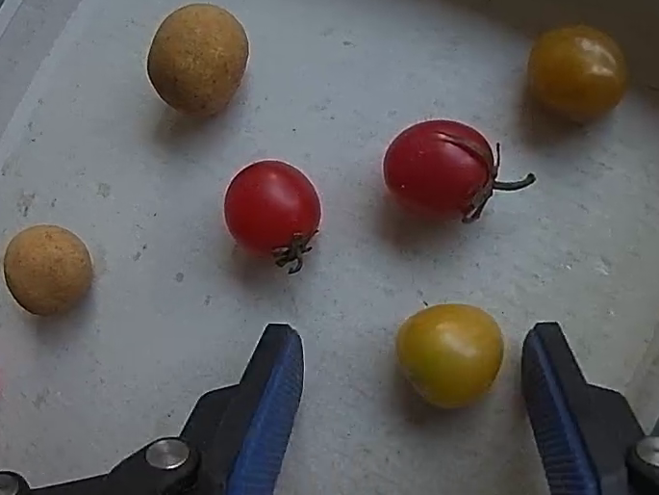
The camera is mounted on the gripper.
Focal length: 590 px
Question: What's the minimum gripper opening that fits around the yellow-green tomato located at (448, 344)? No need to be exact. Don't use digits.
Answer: two centimetres

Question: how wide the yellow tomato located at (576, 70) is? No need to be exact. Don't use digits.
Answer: two centimetres

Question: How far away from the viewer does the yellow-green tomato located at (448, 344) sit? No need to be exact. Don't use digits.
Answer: eleven centimetres

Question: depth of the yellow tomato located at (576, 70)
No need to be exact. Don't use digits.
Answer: twelve centimetres

